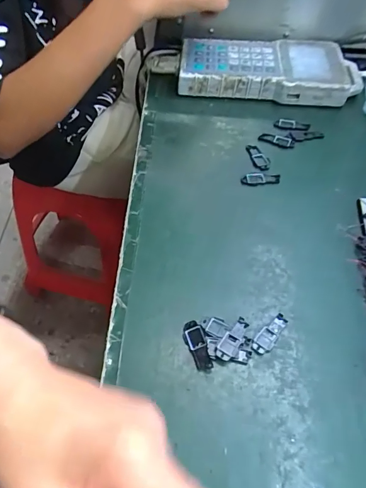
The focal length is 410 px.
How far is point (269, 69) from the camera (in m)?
0.511
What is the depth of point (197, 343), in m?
0.316
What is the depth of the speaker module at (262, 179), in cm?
43.0
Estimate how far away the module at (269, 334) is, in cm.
32.4
